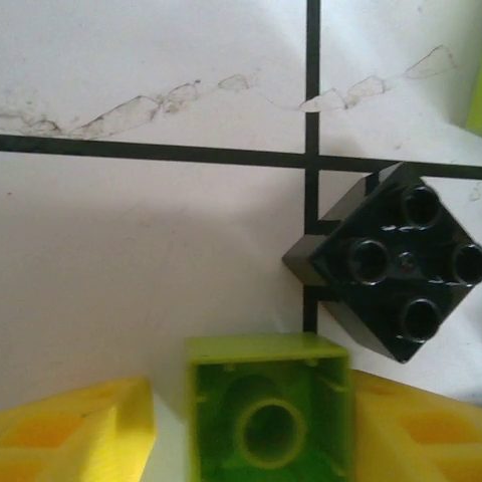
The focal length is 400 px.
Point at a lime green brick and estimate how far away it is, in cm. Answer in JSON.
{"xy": [270, 396], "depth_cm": 8.1}
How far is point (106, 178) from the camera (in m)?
0.093
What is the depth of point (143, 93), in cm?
9.5
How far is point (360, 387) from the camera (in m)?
0.080
